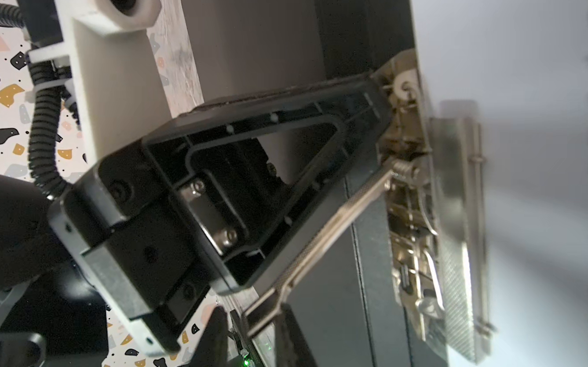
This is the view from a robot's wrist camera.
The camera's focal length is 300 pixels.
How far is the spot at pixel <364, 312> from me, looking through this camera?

15.1 cm

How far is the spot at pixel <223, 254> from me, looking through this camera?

11.1 cm

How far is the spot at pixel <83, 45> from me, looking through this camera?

9.4 cm

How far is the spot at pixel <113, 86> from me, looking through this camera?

10.5 cm

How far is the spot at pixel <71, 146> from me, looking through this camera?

51.8 cm

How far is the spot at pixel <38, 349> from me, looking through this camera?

15.5 cm

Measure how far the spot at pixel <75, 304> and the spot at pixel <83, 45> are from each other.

15.0 cm

